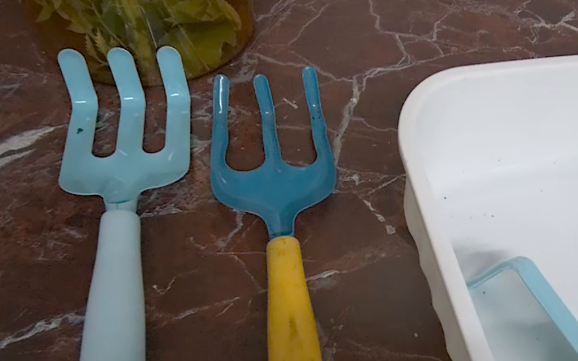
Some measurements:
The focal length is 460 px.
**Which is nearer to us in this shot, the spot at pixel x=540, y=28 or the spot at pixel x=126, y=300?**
The spot at pixel x=126, y=300.

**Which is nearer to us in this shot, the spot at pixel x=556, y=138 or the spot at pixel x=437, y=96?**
The spot at pixel x=437, y=96.

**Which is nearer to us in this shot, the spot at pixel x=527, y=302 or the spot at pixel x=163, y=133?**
The spot at pixel x=527, y=302.

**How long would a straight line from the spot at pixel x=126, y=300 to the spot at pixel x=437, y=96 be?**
Approx. 17.3 centimetres.

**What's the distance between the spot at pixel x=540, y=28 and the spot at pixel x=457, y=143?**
Approx. 20.4 centimetres.

